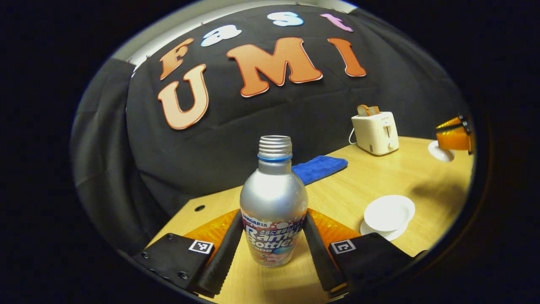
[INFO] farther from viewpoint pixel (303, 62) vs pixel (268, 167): pixel (303, 62)
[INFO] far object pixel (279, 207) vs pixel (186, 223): pixel (186, 223)
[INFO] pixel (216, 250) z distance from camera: 6.1 cm
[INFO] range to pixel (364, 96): 50.2 cm
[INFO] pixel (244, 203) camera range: 10.0 cm
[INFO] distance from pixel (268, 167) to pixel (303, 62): 58.2 cm
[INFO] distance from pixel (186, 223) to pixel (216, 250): 39.8 cm
